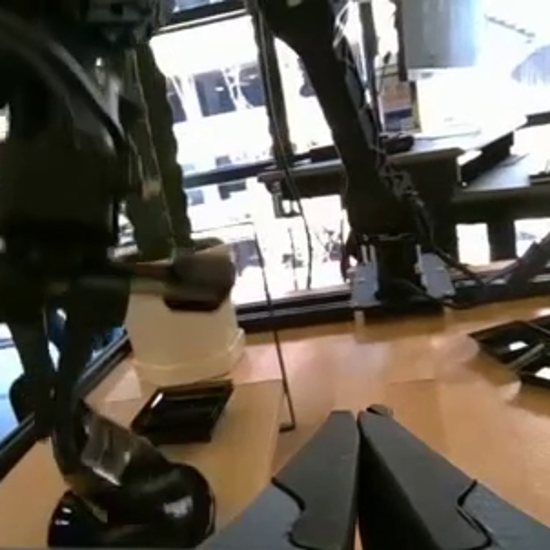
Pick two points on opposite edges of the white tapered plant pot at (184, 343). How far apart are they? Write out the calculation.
Actual size ≈ 12.5 cm
Opposite edges: (130, 340), (243, 340)
Apparent size = 243 - 130 = 113 px
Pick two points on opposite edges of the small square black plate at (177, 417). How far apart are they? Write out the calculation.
Actual size ≈ 6.7 cm
Opposite edges: (136, 418), (223, 410)
Apparent size = sqrt((223 - 136)^2 + (418 - 410)^2) = 87 px
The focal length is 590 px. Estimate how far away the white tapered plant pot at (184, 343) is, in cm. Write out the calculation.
Distance = focal length * actual size / apparent size = 590 * 12.5 / 113 = 65.3 cm
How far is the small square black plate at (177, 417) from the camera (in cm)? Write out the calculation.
Distance = focal length * actual size / apparent size = 590 * 6.7 / 87 = 45.4 cm
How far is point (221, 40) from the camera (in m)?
3.056
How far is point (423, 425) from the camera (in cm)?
48.6
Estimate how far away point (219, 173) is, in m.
3.260
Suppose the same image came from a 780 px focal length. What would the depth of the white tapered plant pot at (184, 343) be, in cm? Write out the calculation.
Distance = focal length * actual size / apparent size = 780 * 12.5 / 113 = 86.3 cm
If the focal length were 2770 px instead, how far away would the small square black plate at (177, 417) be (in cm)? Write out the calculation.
Distance = focal length * actual size / apparent size = 2770 * 6.7 / 87 = 213.3 cm
